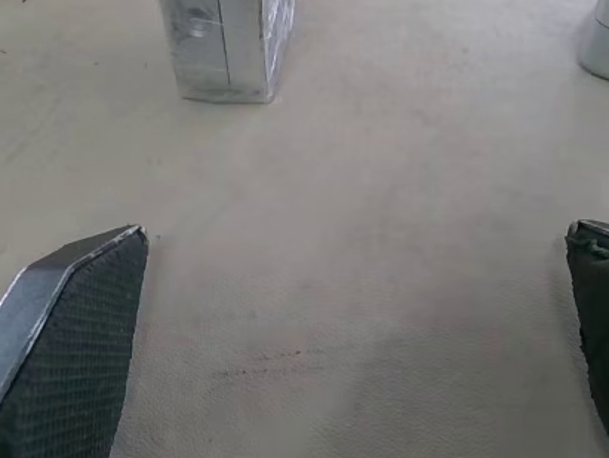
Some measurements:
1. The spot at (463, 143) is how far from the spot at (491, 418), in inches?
Straight line: 2 in.
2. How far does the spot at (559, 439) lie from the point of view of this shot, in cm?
It's about 8 cm away.
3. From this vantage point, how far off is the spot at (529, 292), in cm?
I'd estimate 10 cm.
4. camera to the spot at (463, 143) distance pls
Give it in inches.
I'd say 5 in.
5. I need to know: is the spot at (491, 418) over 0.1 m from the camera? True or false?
false
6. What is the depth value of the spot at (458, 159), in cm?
About 12 cm.
